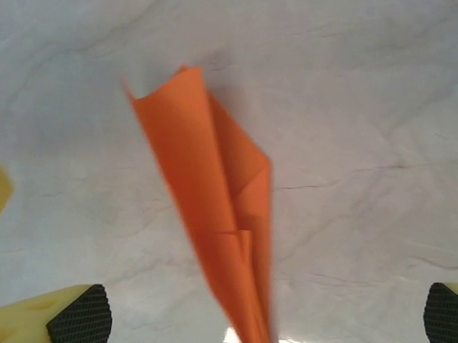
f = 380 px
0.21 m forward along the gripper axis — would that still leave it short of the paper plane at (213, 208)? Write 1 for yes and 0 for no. 0
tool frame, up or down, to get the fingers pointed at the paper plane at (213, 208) down
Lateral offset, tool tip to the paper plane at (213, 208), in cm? 3.0 cm left
